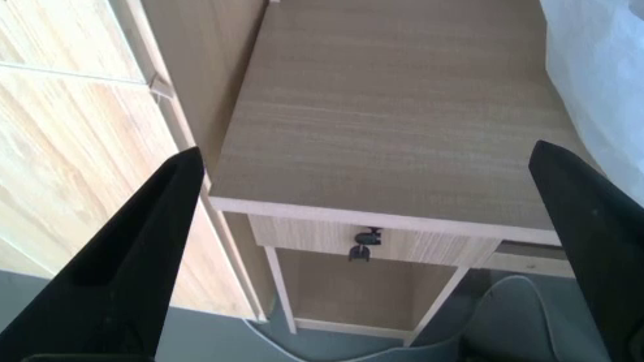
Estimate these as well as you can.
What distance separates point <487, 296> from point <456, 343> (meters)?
Approximately 0.151 m
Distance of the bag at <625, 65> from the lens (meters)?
Approximately 0.351 m
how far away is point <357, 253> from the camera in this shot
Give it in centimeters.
Approximately 49.0 cm
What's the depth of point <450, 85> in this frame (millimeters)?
Approximately 528 mm
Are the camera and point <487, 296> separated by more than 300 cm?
No
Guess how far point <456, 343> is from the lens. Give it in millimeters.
Approximately 1038 mm
